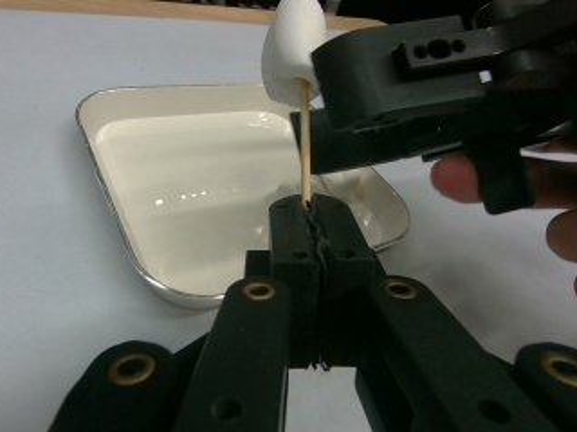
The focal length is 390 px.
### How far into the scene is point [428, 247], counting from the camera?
Its depth is about 9.2 inches.

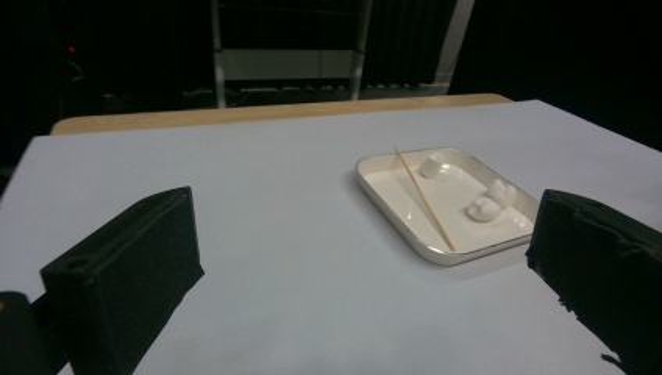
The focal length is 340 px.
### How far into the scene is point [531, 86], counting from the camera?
Its depth is about 44.6 inches.

